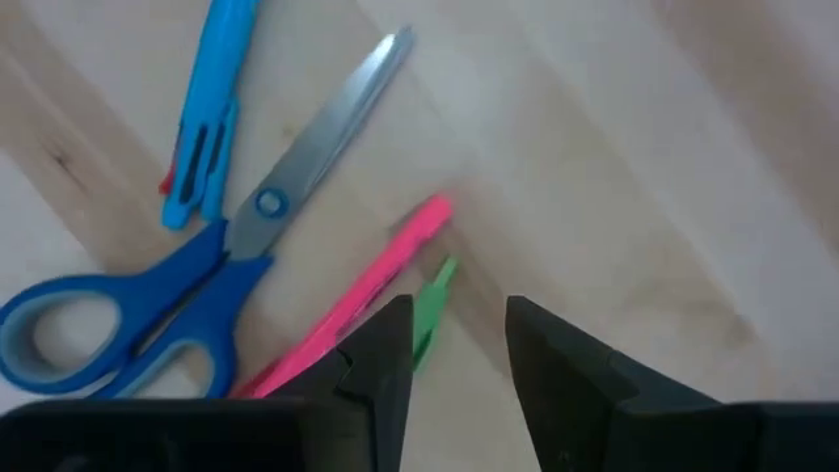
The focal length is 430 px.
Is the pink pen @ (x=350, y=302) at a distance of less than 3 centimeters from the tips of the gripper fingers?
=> Nope
